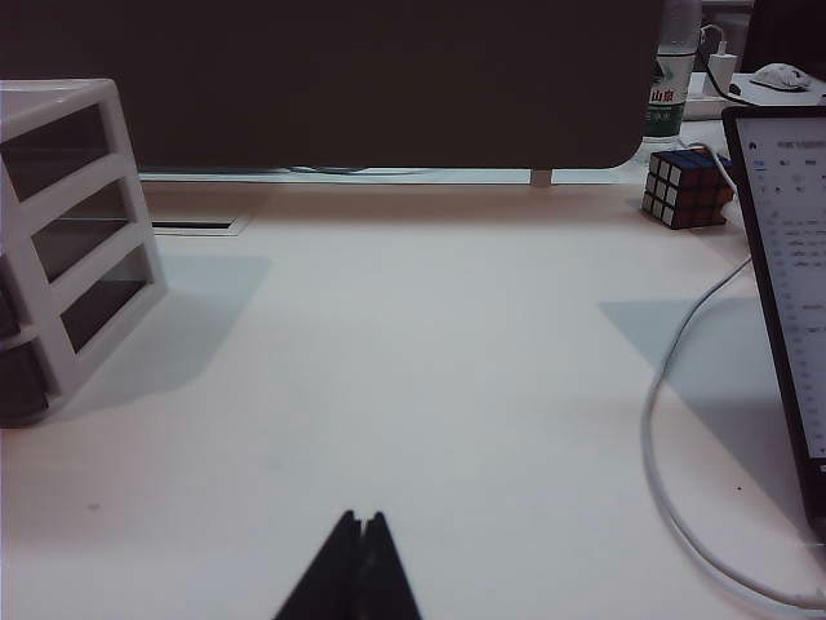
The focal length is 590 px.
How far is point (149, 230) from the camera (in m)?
0.44
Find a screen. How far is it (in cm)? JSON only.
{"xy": [787, 273], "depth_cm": 29.4}
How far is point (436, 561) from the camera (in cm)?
26.3
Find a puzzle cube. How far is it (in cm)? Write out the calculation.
Location: (683, 190)
Opposite edges: (685, 150), (689, 228)
Apparent size = sqrt((689 - 685)^2 + (228 - 150)^2) = 78 px
True size ≈ 7.6 cm
Depth = focal length * true size / apparent size = 590 * 7.6 / 78 = 57.5 cm
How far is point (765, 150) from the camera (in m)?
0.31
